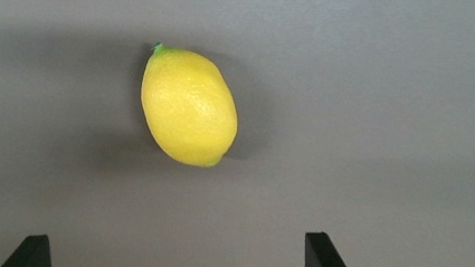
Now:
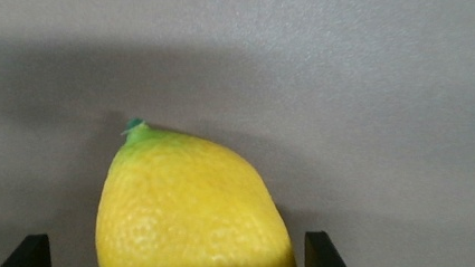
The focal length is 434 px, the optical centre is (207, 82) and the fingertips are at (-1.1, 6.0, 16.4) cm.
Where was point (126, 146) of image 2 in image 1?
[154, 57]
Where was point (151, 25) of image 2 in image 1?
out of view
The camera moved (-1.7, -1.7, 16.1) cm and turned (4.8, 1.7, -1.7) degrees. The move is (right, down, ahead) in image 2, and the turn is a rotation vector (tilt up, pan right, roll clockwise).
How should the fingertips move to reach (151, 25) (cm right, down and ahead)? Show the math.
In image 1: out of view, so can't triangulate
Estimated depth ≈ 16.3 cm
Right of the camera = (x - centre x) * depth / focal length = (151 - 207) * 16.3 / 434 = -2.1 cm
Down from the camera = (y - centre y) * depth / focal length = (25 - 82) * 16.3 / 434 = -2.1 cm
From the fingertips = (right, down, depth) - fingertips = (-2.1, -2.1, 16.3) - (-1.1, 6.0, 16.4) = (-1.0, -8.1, -0.1) cm
Between the fingers? no
